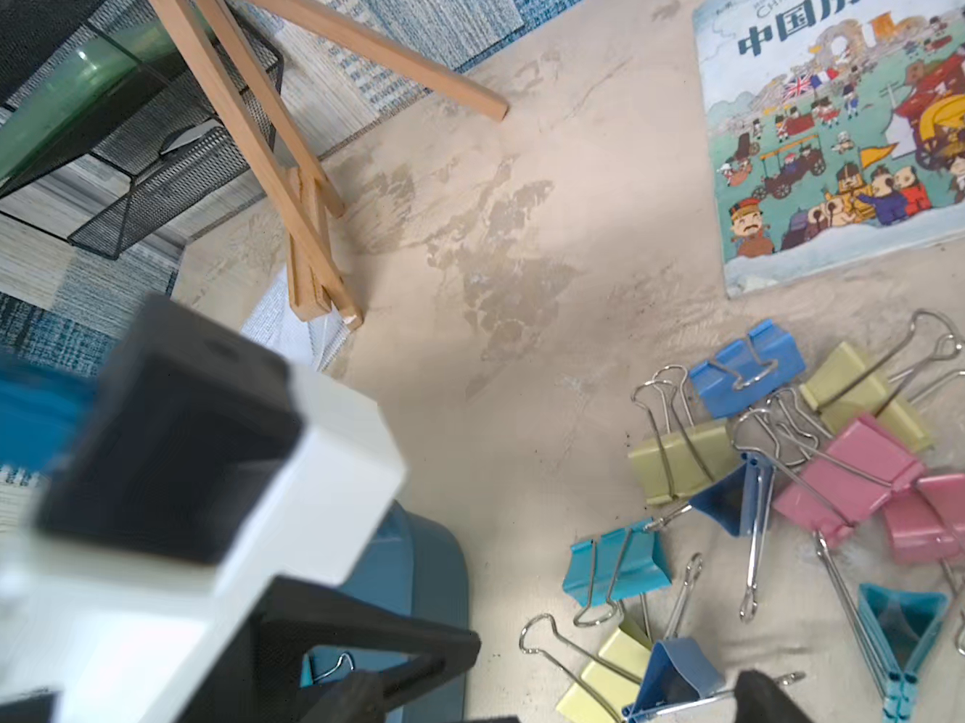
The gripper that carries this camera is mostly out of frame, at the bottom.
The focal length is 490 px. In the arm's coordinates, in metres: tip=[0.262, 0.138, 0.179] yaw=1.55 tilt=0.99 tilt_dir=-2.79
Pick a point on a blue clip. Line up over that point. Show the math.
Blue clip: at (754, 364)
Going straight down, the gripper lands at: (720, 683)
Offset right in the picture ≈ 0.036 m
Offset up in the picture ≈ 0.136 m
Picture right, in the arm's axes = (cos(yaw), sin(yaw)) = (cos(1.55), sin(1.55)) = (0.021, 1.000)
Picture up, in the arm's axes = (-sin(yaw), cos(yaw)) = (-1.000, 0.021)
Move = offset right × picture right + offset up × picture up = 0.036 × (0.021, 1.000) + 0.136 × (-1.000, 0.021) = (-0.135, 0.039) m
Goal = tip + move = (0.262, 0.138) + (-0.135, 0.039) = (0.127, 0.177) m
Length of the move = √((-0.135)² + 0.039²) = 0.141 m
Already lined up (within 0.02 m)? 0.141 ≥ 0.02, so no
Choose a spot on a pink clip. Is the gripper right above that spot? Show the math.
Pink clip: at (870, 452)
Going straight down, the gripper lands at: (720, 683)
Offset right in the picture ≈ 0.074 m
Offset up in the picture ≈ 0.082 m
Picture right, in the arm's axes = (cos(yaw), sin(yaw)) = (cos(1.55), sin(1.55)) = (0.021, 1.000)
Picture up, in the arm's axes = (-sin(yaw), cos(yaw)) = (-1.000, 0.021)
Move = offset right × picture right + offset up × picture up = 0.074 × (0.021, 1.000) + 0.082 × (-1.000, 0.021) = (-0.080, 0.076) m
Goal = tip + move = (0.262, 0.138) + (-0.080, 0.076) = (0.182, 0.214) m
Length of the move = √((-0.080)² + 0.076²) = 0.110 m
Lined up (within 0.02 m)? 0.110 ≥ 0.02, so no
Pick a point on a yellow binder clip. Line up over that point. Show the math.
Yellow binder clip: at (681, 460)
Going straight down, the gripper lands at: (720, 683)
Offset right in the picture ≈ -0.006 m
Offset up in the picture ≈ 0.095 m
Picture right, in the arm's axes = (cos(yaw), sin(yaw)) = (cos(1.55), sin(1.55)) = (0.021, 1.000)
Picture up, in the arm's axes = (-sin(yaw), cos(yaw)) = (-1.000, 0.021)
Move = offset right × picture right + offset up × picture up = -0.006 × (0.021, 1.000) + 0.095 × (-1.000, 0.021) = (-0.095, -0.004) m
Goal = tip + move = (0.262, 0.138) + (-0.095, -0.004) = (0.167, 0.134) m
Length of the move = √((-0.095)² + (-0.004)²) = 0.095 m
Already lined up (within 0.02 m)? 0.095 ≥ 0.02, so no
